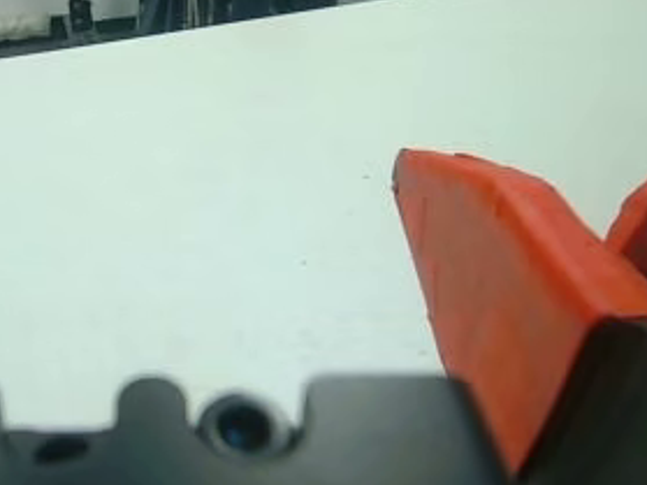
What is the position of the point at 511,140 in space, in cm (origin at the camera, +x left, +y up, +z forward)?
(-11.1, 6.3, 46.5)

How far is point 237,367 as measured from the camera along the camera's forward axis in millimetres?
249

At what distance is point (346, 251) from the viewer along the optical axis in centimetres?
32.9

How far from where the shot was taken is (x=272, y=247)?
0.33 m

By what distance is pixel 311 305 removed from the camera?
29.0 centimetres

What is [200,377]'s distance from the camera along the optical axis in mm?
242

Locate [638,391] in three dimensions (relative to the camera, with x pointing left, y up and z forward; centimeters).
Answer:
(-3.1, -1.5, 8.0)

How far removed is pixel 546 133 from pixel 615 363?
42.2 centimetres

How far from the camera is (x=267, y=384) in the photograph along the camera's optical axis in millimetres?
245

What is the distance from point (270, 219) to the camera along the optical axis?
0.35m

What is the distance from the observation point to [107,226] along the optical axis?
32.4cm

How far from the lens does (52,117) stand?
439 millimetres

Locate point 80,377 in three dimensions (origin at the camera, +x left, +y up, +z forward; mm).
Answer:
(83, -47, 232)
